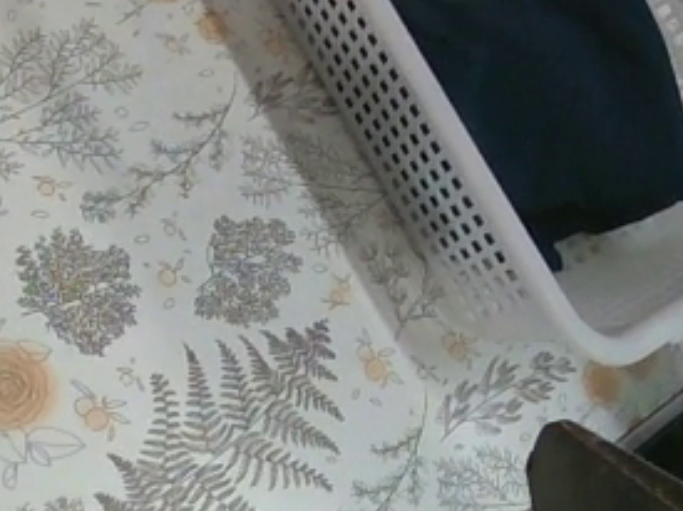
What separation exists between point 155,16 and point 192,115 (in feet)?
0.199

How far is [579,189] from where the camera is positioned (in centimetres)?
59.1

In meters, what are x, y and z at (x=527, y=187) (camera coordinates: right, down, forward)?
(0.107, -0.039, 0.577)

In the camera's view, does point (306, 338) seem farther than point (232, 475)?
Yes

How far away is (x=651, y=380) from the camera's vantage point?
616 millimetres

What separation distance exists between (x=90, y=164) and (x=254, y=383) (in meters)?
0.136

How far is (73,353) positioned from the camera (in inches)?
17.10

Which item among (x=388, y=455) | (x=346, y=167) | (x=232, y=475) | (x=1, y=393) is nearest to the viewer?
(x=1, y=393)

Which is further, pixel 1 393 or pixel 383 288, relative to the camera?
pixel 383 288

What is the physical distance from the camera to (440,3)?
0.616m

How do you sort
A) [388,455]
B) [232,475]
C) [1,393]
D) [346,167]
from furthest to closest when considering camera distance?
1. [346,167]
2. [388,455]
3. [232,475]
4. [1,393]

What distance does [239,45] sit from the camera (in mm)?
550

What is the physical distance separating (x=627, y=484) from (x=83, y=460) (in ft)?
1.126

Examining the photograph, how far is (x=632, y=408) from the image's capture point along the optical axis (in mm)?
602

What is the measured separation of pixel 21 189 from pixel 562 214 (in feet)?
1.032

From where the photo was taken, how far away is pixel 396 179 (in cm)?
53.9

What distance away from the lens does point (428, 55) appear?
57.8 centimetres

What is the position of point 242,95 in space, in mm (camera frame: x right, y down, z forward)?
(-56, -88, 538)

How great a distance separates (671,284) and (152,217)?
28.0cm

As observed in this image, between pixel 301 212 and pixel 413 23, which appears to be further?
pixel 413 23

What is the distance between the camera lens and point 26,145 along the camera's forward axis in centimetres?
46.1

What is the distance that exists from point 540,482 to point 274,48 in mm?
446

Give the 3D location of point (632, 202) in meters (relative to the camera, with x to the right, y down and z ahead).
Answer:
(0.175, -0.032, 0.605)
